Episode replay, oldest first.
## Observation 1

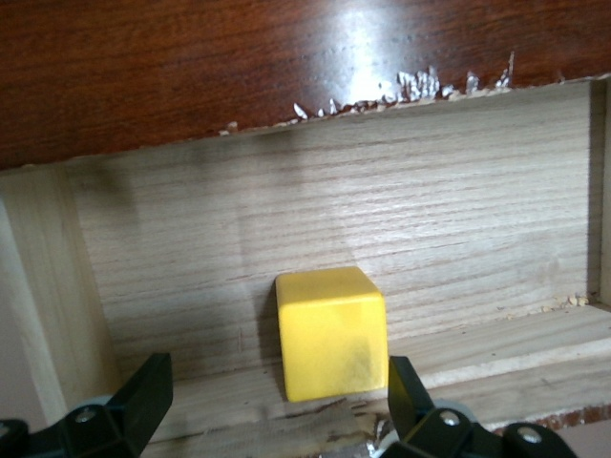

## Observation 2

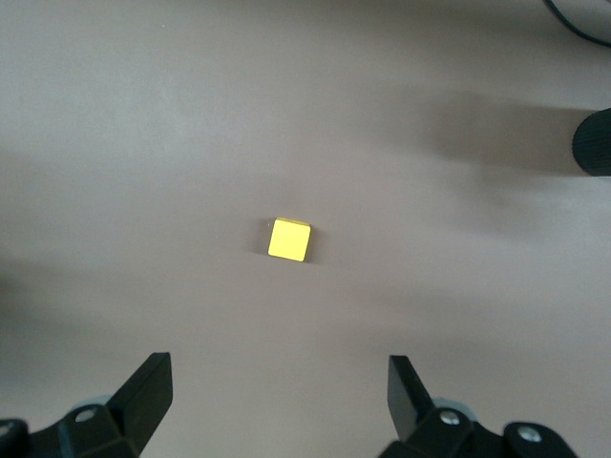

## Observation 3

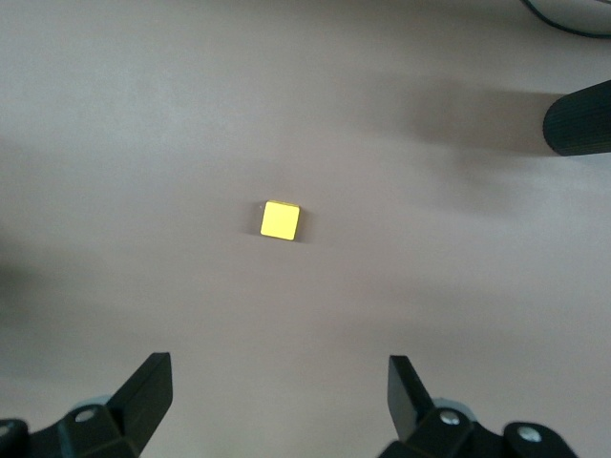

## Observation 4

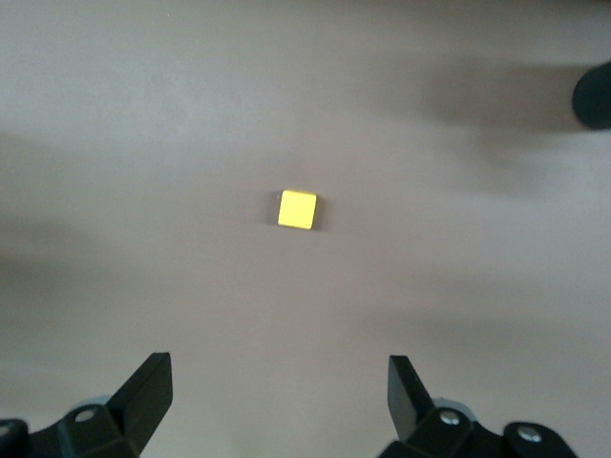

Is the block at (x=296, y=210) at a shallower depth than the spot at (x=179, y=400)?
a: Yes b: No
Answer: a
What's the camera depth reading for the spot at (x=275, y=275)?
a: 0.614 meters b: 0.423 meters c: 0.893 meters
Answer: a
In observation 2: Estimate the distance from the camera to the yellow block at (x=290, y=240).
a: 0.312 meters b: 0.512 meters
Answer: b
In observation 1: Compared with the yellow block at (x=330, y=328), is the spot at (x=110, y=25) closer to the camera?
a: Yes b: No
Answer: a
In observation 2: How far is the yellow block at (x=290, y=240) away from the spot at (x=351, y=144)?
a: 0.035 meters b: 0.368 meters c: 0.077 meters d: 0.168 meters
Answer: d
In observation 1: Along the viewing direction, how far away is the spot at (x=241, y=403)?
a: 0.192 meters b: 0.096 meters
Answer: a
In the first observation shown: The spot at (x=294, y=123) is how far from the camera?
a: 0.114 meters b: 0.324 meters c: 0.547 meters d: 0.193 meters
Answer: a
